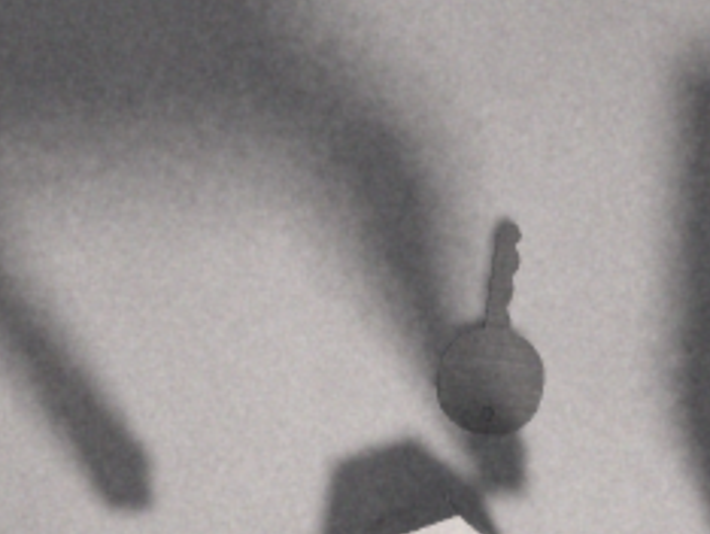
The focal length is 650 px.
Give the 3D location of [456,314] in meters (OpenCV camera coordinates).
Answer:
(0.027, 0.013, 0.169)

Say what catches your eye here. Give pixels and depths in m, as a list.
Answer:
- key (493, 359): 0.165 m

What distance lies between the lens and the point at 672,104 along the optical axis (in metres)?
0.18

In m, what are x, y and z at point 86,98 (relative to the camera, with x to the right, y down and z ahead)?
(-0.069, -0.042, 0.174)

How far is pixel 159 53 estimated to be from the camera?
176mm

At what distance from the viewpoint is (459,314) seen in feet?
0.56

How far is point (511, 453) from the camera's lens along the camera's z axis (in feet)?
0.54

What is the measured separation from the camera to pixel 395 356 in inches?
6.61

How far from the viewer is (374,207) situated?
17.2 centimetres

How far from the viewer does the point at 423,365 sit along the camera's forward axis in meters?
0.17

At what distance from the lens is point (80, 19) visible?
17.6 cm
